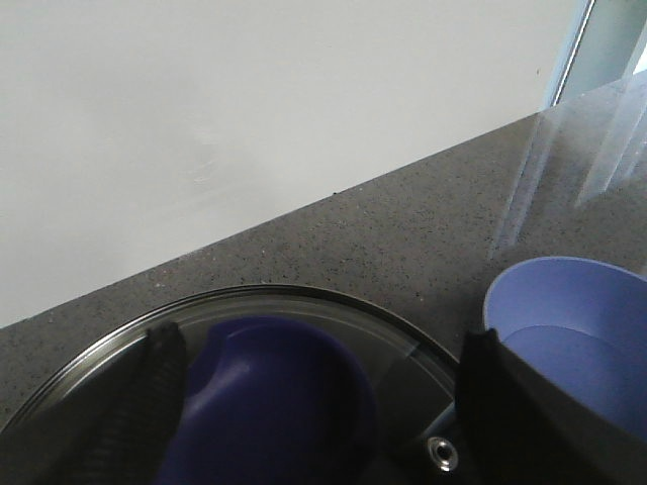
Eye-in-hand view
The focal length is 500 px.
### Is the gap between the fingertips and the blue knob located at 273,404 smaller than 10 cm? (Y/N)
Y

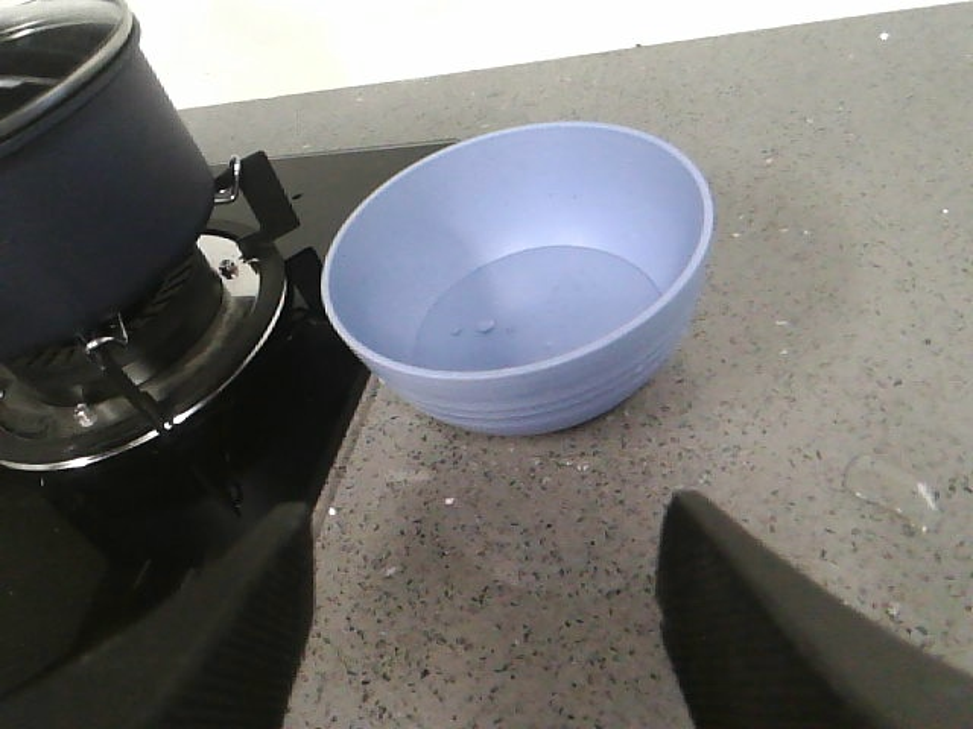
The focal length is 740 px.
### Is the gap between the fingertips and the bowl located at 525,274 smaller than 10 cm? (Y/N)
N

